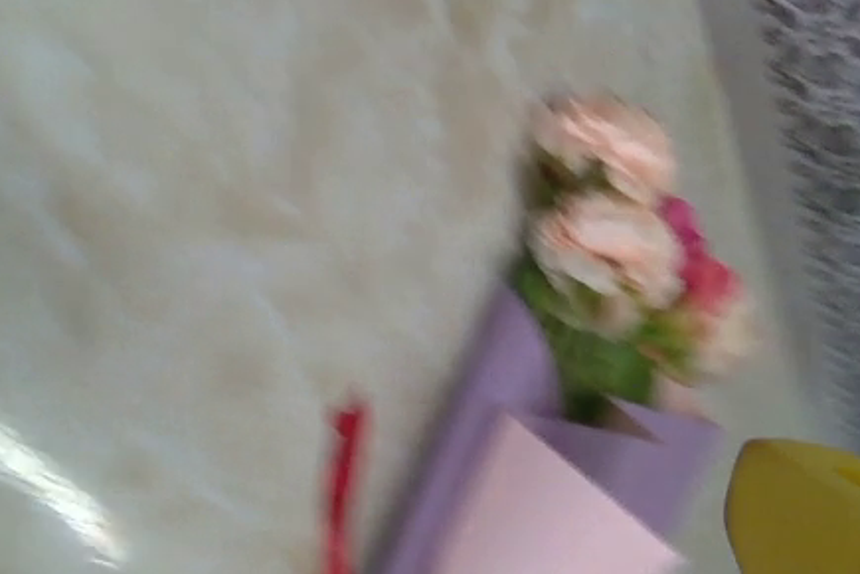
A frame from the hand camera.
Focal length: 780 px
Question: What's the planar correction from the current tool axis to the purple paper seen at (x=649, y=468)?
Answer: The in-plane displacement from the gripper axis to the purple paper seen at (x=649, y=468) amounts to 0.16 m right and 0.24 m down.

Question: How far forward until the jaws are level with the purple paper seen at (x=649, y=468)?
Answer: The purple paper seen at (x=649, y=468) is 0.23 m ahead.

